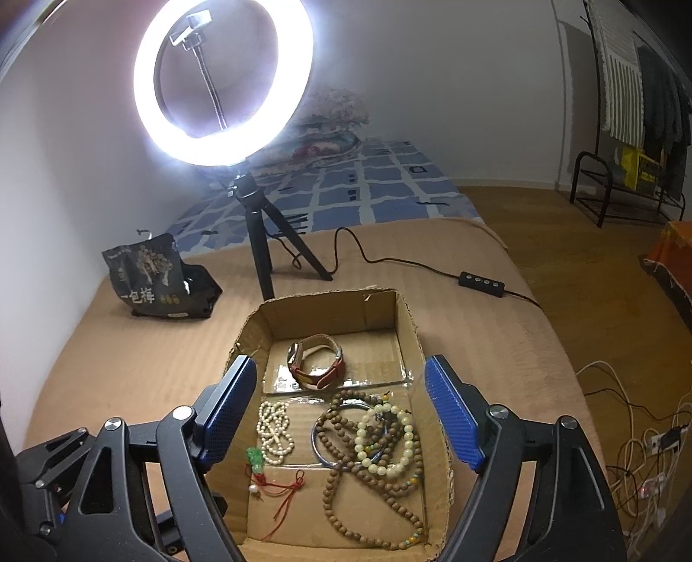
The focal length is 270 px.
What is the direct line distance between the spot at pixel x=386, y=277 and the spot at pixel x=305, y=281 (m)? Round it.
around 0.13 meters
Less than 0.5 meters from the camera: is that where the spot at pixel x=398, y=303 is?
yes
From this vantage point, how far off is the spot at pixel x=364, y=266 (m)? Round it.
around 0.42 meters
Depth-wise, the spot at pixel x=436, y=501 or the spot at pixel x=285, y=202: which comes first?
the spot at pixel x=436, y=501
